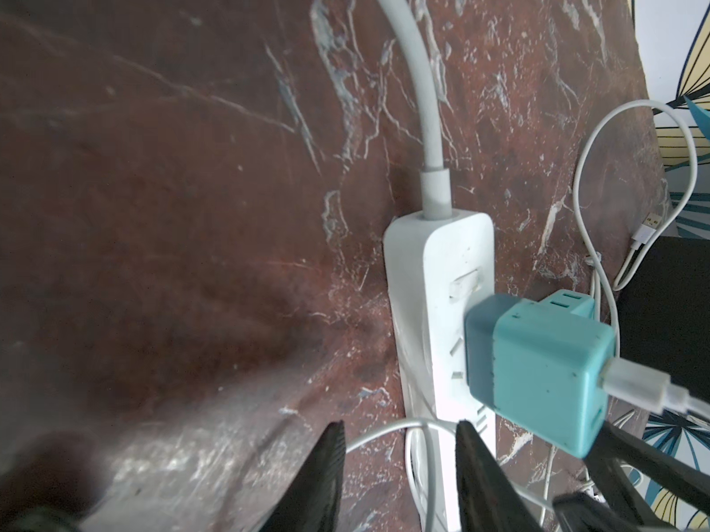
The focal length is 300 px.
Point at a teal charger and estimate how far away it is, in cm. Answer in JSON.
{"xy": [539, 350], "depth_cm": 9.9}
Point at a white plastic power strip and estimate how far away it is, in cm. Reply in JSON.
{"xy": [439, 256], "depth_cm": 10.8}
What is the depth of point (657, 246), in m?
0.315
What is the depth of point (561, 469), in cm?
31.9
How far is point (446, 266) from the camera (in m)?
0.110
